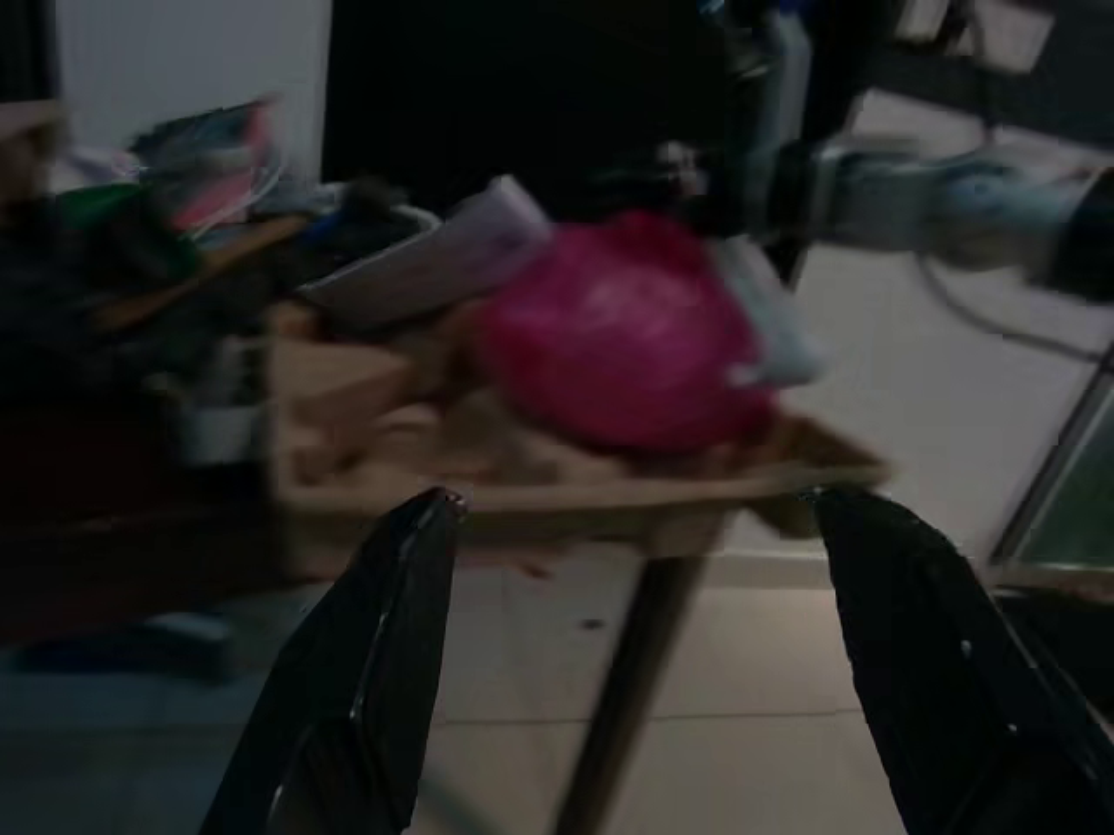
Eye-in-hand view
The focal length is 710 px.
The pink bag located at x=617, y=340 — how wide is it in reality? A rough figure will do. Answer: About 15 cm
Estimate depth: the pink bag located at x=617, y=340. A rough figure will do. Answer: About 40 cm
